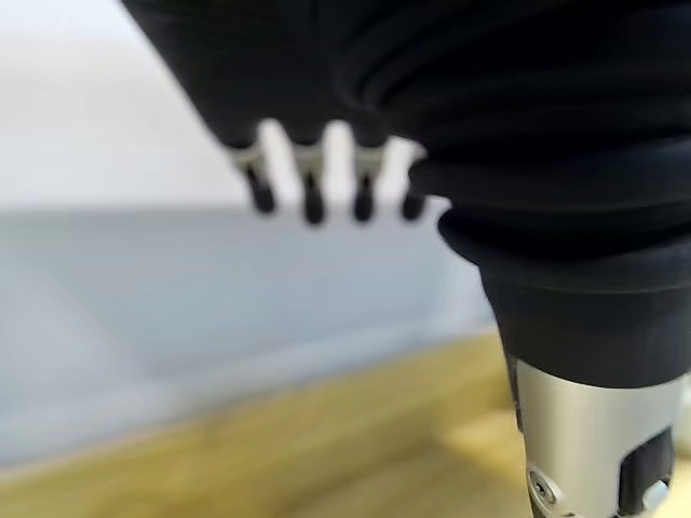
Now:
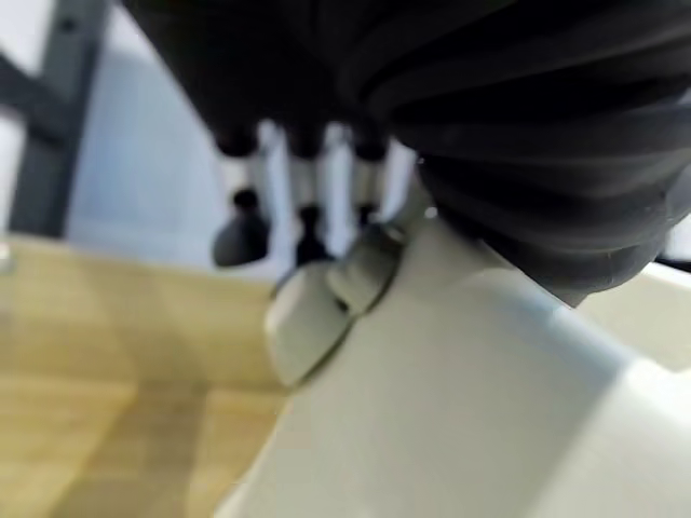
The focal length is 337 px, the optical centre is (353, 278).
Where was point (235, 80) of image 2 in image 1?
on the gripper
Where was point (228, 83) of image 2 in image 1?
on the gripper
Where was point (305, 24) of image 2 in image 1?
on the gripper
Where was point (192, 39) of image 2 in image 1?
on the gripper
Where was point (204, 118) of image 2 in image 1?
on the gripper
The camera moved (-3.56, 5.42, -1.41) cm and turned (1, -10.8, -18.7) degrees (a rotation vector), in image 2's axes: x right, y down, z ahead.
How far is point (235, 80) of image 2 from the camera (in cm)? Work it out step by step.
Same point in image 1: it moves with the camera, so can't triangulate
Estimated depth ≈ 8.4 cm
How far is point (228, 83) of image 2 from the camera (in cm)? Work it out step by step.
Same point in image 1: it moves with the camera, so can't triangulate
Estimated depth ≈ 8.5 cm
